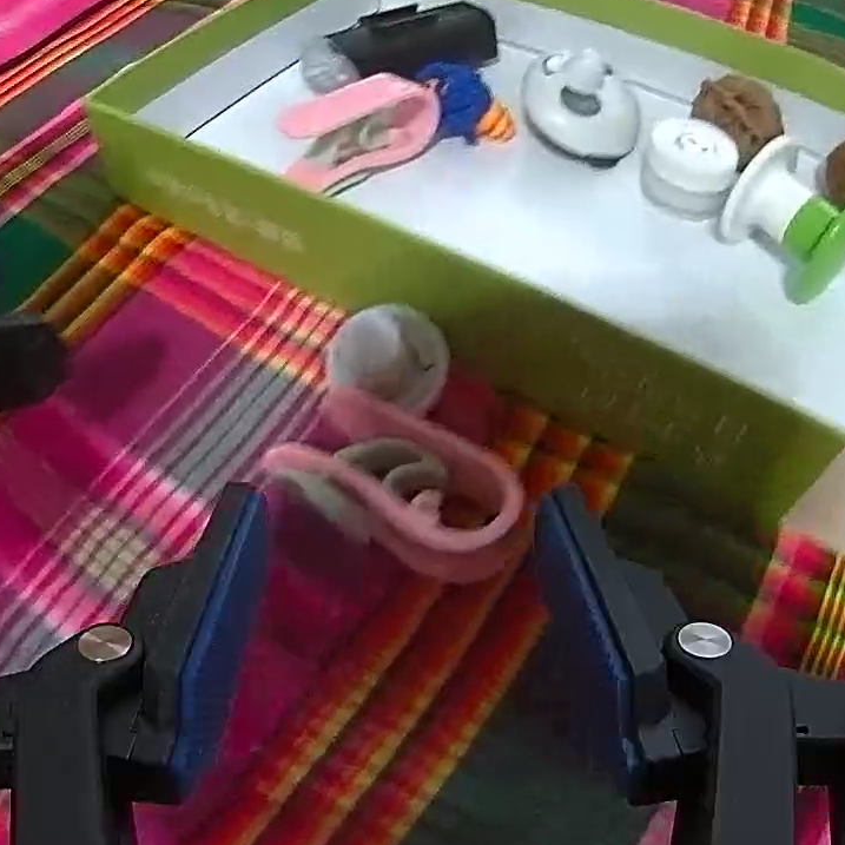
Measuring x from the photo's centre, increasing to the right, is the green box at (757, 457)'s horizontal error positive or negative?
Answer:
Positive
Pulling the green box at (757, 457) toward the side edge of the photo it's closest to: left or right?
Answer:
Right
